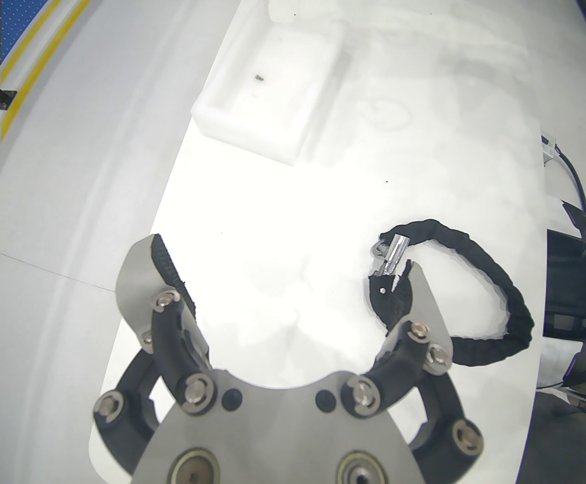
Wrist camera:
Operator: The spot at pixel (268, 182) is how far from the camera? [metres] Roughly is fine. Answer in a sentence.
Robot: The depth of the spot at pixel (268, 182) is 0.33 m.
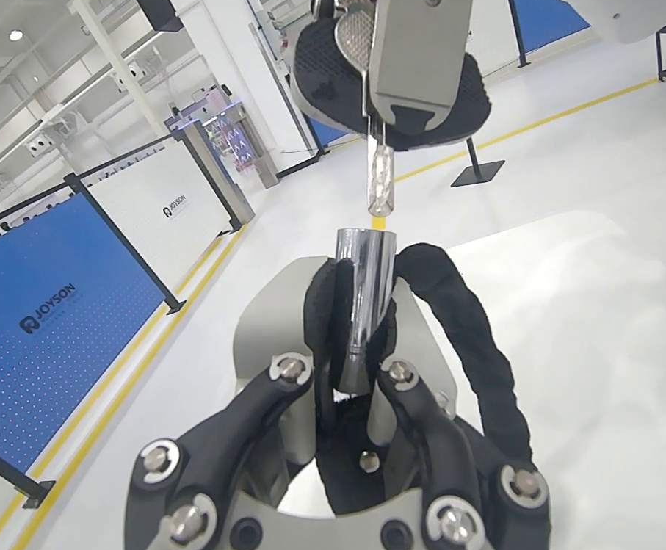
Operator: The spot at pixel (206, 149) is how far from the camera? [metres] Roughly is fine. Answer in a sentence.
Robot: The depth of the spot at pixel (206, 149) is 3.72 m.
